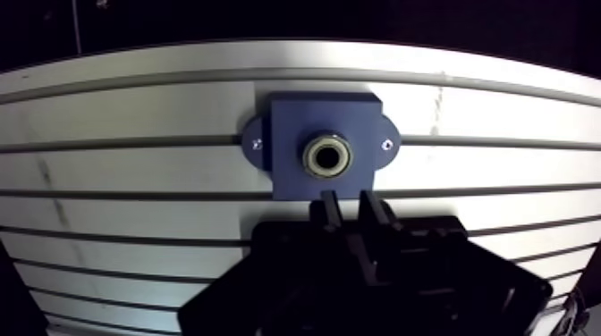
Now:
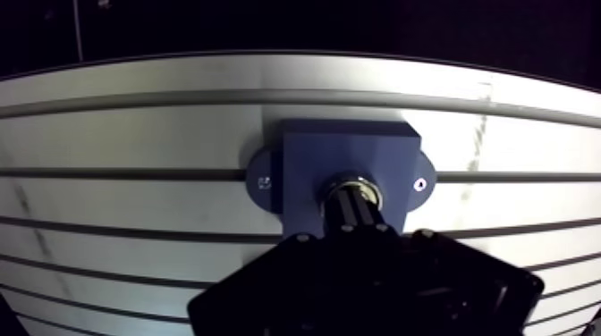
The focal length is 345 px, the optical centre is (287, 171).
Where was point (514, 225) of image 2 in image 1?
[480, 186]
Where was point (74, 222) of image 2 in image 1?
[92, 189]
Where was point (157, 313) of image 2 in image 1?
[164, 273]
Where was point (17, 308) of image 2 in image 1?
[30, 283]
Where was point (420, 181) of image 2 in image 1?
[387, 142]
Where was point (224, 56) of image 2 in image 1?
[223, 43]
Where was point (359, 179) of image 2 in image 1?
[333, 137]
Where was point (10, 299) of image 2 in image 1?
[24, 274]
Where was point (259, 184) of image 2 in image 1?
[253, 146]
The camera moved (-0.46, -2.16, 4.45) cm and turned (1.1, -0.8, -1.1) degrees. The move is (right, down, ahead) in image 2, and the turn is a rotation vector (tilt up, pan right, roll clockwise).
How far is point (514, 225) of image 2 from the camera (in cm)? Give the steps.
Same point in image 1: (480, 186)
Lens distortion: too large to triangulate
Depth by eye ≈ 23.4 cm
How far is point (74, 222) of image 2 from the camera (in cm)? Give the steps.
Same point in image 1: (92, 189)
Lens distortion: too large to triangulate
Depth by eye ≈ 23.1 cm
